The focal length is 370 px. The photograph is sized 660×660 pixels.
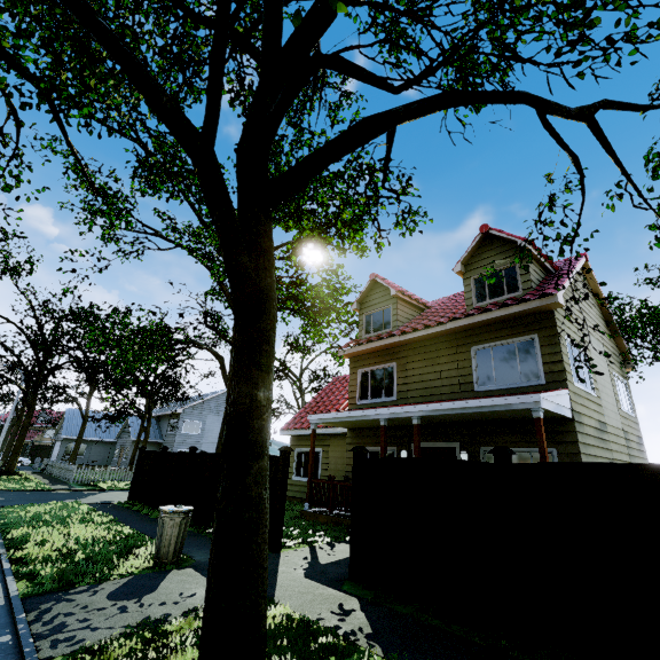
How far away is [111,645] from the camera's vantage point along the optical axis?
4221 millimetres

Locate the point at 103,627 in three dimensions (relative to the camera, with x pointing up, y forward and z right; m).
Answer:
(-3.65, 4.76, -2.78)

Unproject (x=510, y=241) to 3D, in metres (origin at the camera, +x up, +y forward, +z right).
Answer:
(2.85, 11.44, 5.78)

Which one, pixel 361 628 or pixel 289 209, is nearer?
pixel 361 628

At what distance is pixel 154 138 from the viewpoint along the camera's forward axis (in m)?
12.3

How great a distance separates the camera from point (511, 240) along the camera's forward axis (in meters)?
11.3

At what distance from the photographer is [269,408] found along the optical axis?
176 inches

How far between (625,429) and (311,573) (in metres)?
11.7

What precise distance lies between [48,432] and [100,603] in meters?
89.9

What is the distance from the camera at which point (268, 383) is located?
450 cm

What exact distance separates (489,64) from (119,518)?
18507 millimetres

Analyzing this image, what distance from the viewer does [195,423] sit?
1620 inches

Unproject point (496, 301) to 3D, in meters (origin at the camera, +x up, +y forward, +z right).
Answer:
(0.89, 11.23, 5.20)

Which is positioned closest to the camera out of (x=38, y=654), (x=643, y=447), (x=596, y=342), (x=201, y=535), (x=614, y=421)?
(x=38, y=654)

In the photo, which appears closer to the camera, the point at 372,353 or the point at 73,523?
the point at 73,523

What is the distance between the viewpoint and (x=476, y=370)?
11.2 m

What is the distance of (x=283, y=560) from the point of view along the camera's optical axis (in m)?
7.86

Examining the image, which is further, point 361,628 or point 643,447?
point 643,447

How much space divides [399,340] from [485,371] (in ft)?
10.6

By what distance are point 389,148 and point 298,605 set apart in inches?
315

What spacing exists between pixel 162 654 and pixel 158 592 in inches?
84.4

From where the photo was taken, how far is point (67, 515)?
38.8 ft

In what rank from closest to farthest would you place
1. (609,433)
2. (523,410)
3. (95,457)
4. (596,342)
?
(523,410) → (609,433) → (596,342) → (95,457)
